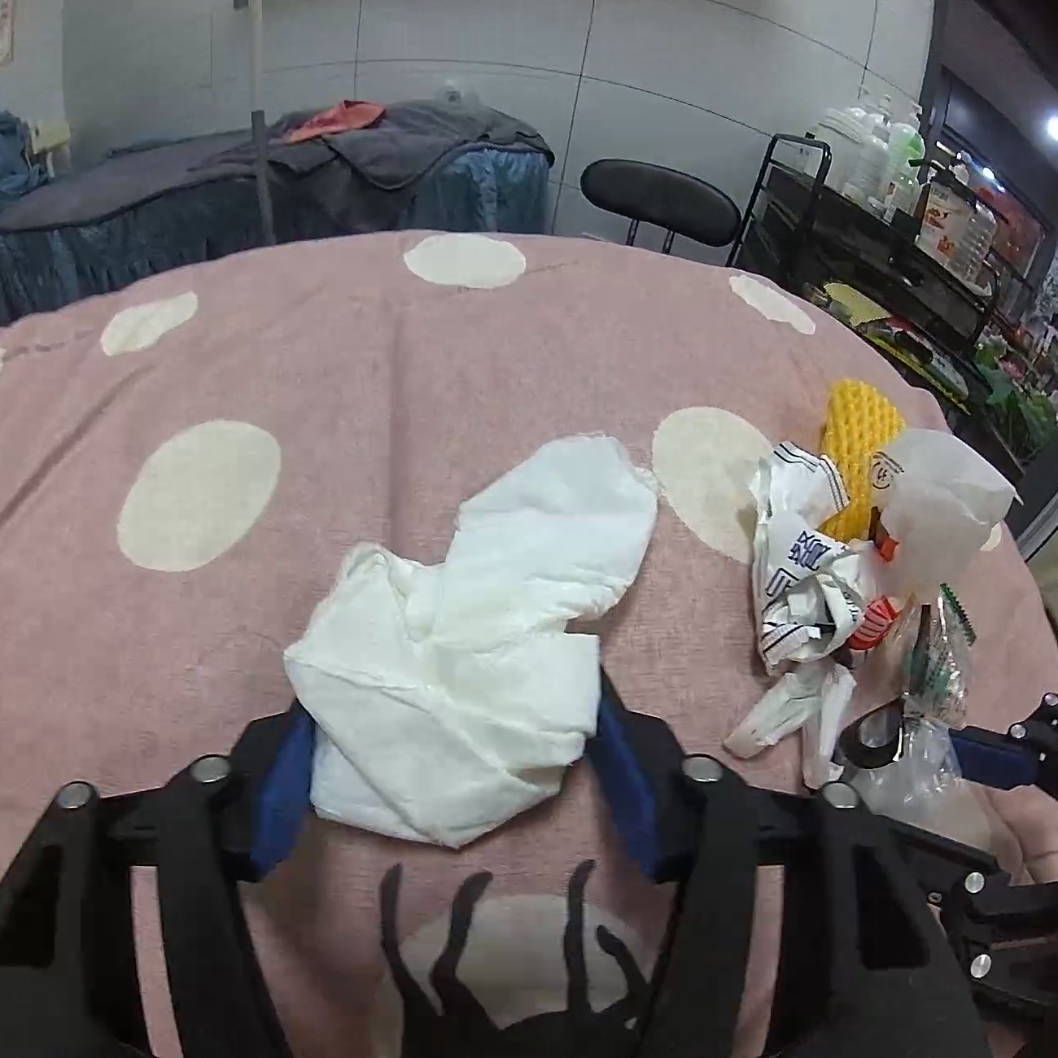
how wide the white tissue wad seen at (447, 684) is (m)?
Roughly 0.061 meters.
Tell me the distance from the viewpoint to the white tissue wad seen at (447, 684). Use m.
Close to 0.095 meters.
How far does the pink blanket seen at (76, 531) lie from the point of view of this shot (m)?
I'd estimate 0.151 meters.
